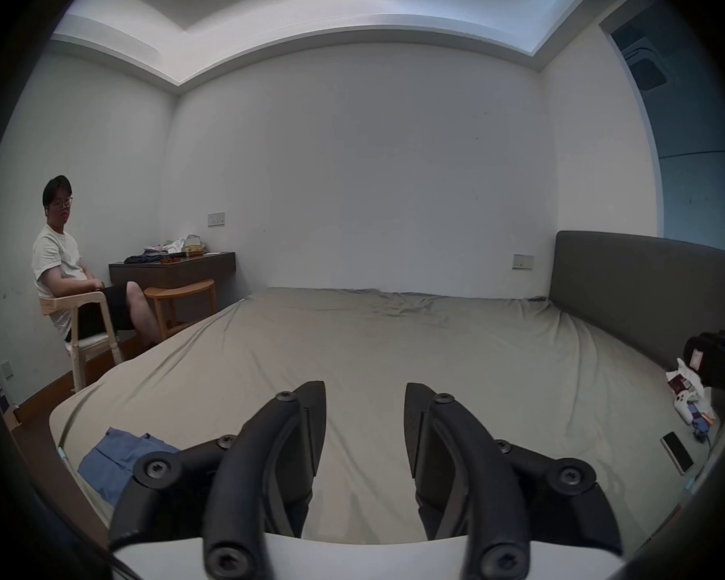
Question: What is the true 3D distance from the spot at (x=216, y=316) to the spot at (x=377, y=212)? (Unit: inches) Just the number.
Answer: 41.5

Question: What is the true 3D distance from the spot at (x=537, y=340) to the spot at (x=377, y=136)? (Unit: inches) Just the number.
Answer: 55.1

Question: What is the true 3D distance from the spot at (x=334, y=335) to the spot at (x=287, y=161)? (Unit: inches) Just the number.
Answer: 46.2

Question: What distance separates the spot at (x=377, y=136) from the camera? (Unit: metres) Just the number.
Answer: 1.207

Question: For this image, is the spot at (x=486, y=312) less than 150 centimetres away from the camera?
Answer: Yes.

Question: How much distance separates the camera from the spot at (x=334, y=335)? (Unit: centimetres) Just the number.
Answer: 83.3

